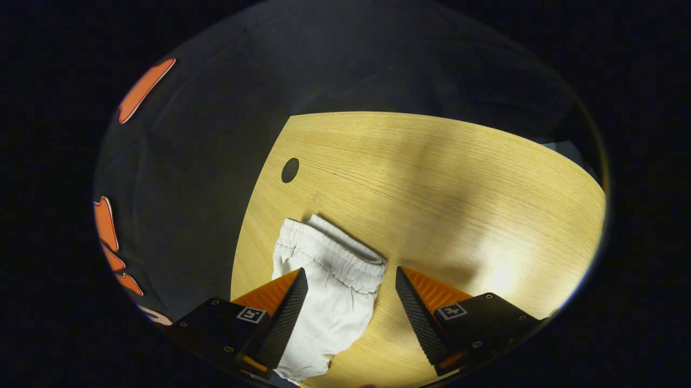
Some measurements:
In terms of distance from the camera, does point (x=376, y=146) exceed point (x=471, y=200)? yep
In terms of distance from the camera, does point (x=387, y=186) exceed point (x=309, y=200)? nope
In terms of distance from the camera, does point (x=408, y=139) exceed point (x=444, y=204)? yep
